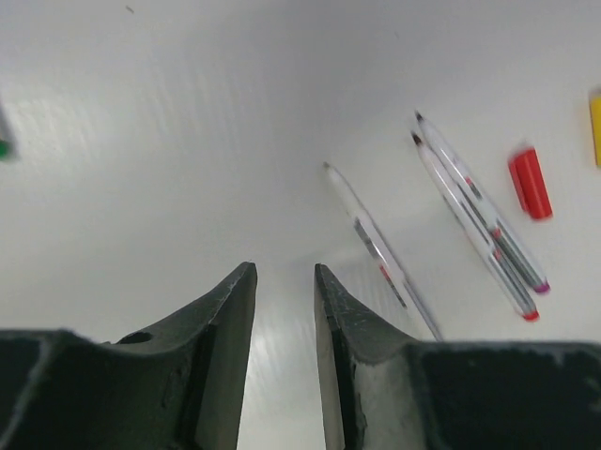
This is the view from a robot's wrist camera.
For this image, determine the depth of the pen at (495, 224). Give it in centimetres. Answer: About 20.8 centimetres
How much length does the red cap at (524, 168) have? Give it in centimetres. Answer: About 4.2 centimetres
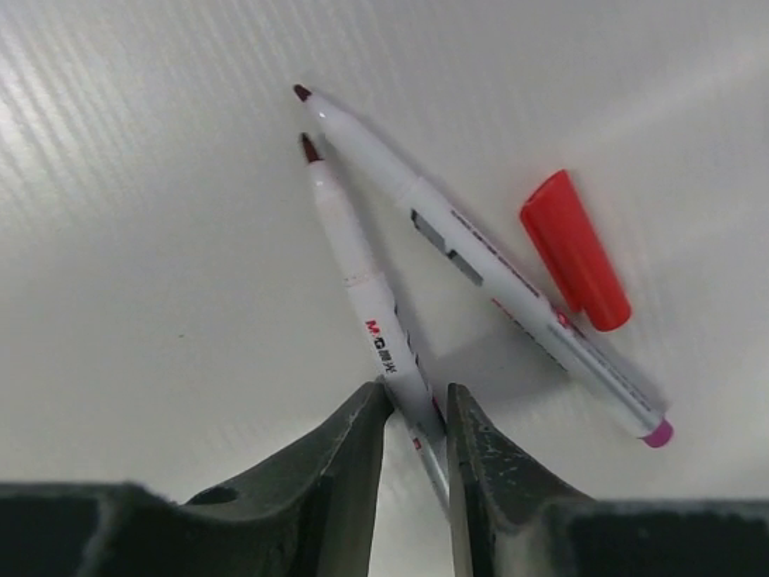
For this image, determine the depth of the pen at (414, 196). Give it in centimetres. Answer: About 13.2 centimetres
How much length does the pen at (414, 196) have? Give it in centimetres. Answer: About 13.4 centimetres
